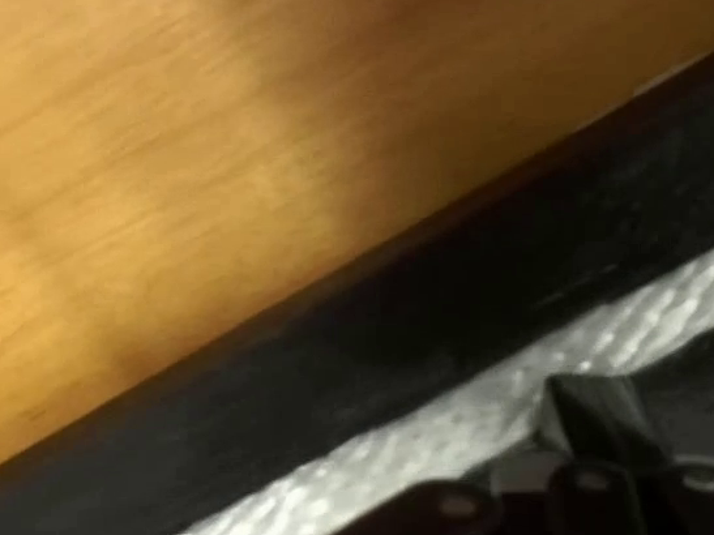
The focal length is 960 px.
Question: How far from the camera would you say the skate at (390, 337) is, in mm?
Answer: 172 millimetres

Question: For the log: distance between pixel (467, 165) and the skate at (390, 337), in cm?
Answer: 6.1 centimetres

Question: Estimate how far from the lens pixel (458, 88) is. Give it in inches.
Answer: 8.3 inches

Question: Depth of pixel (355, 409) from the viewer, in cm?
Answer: 17.7 centimetres

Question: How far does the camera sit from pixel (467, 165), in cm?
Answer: 21.7 centimetres

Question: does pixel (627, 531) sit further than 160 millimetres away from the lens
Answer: Nope

